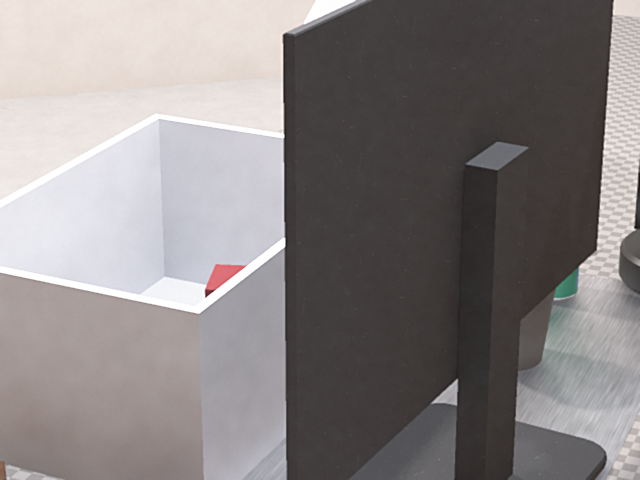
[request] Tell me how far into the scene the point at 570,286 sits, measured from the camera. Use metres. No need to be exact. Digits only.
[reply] 1.7
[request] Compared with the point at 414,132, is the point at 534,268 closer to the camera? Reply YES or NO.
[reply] NO.
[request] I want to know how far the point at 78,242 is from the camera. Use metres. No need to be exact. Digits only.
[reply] 1.5
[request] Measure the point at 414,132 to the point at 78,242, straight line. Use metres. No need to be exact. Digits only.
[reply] 0.5
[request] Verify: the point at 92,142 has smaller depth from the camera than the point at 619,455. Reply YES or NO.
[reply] NO.
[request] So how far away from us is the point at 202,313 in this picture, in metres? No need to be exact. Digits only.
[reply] 1.2
